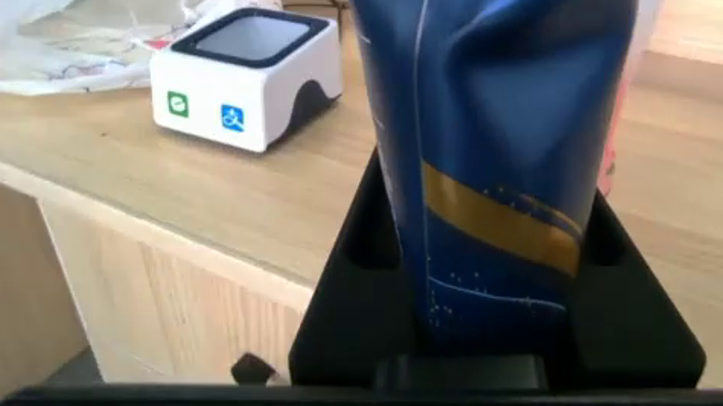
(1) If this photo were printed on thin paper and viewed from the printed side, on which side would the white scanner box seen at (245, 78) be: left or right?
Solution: left
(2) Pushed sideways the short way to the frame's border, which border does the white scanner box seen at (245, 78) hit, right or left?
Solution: left
